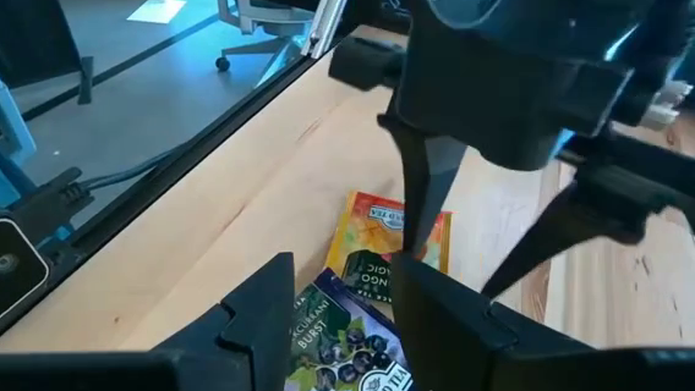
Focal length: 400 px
1. Left or right of the claw is the mango packet located at (388, 243)? Answer in a sentence.
The mango packet located at (388, 243) is positioned to the gripper's right.
2. How much further along its pointing direction must the tool tip go to reach the level of the mango packet located at (388, 243)? Answer in a sentence.
The approach depth from the fingertips to the mango packet located at (388, 243) is about 107mm.
